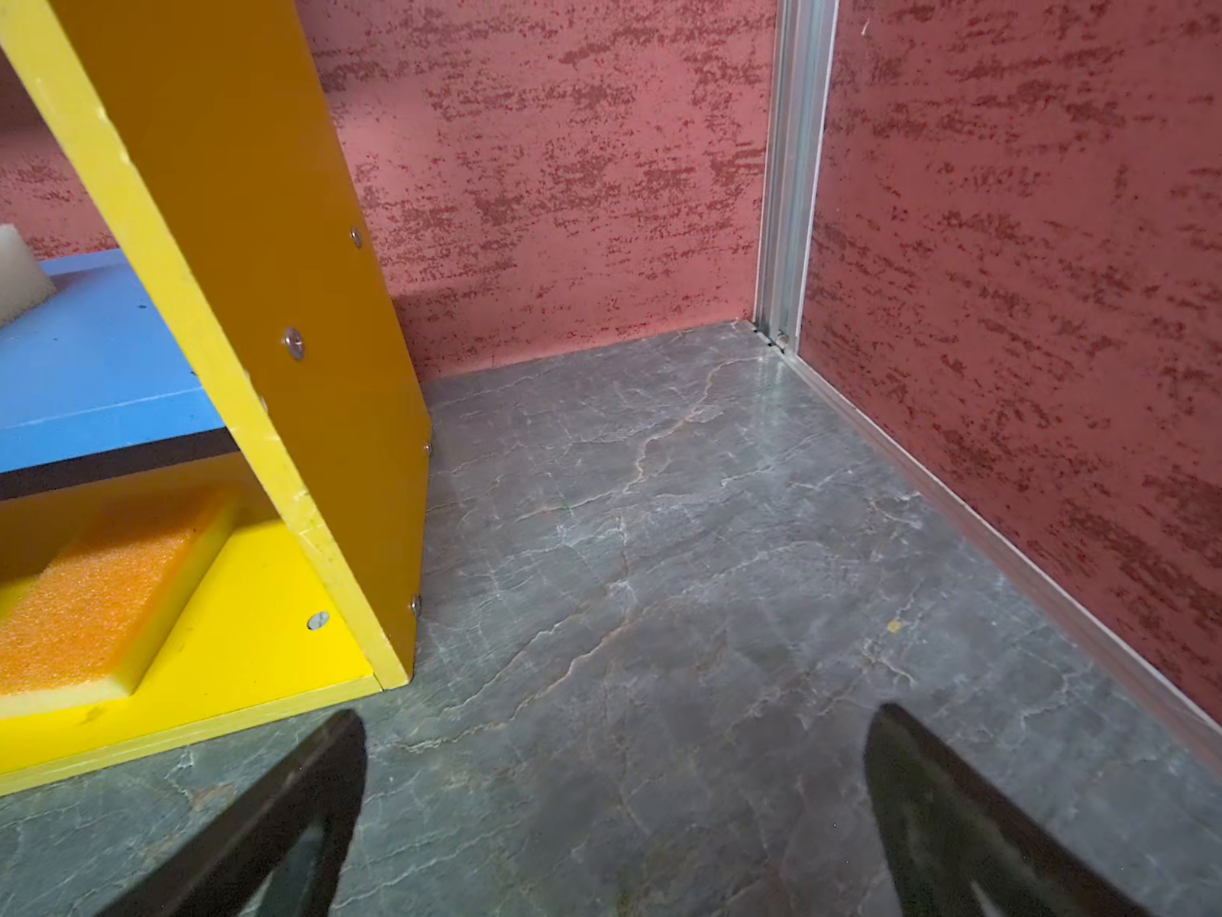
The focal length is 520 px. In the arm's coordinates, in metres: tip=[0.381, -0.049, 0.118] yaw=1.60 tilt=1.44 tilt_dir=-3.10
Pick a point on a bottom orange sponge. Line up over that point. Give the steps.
Bottom orange sponge: at (90, 604)
Where the gripper would land: below the picture
Gap right in the picture ≈ -0.245 m
Gap up in the picture ≈ 0.110 m
Picture right, in the arm's axes = (cos(yaw), sin(yaw)) = (cos(1.60), sin(1.60)) = (-0.029, 1.000)
Picture up, in the arm's axes = (-sin(yaw), cos(yaw)) = (-1.000, -0.029)
Move = gap right · picture right + gap up · picture up = -0.245 · (-0.029, 1.000) + 0.110 · (-1.000, -0.029) = (-0.103, -0.248) m
Goal = tip + move = (0.381, -0.049) + (-0.103, -0.248) = (0.278, -0.297) m
Distance to move = √((-0.103)² + (-0.248)²) = 0.269 m
Lined up before moving (within 0.02 m)? 0.269 ≥ 0.02, so no
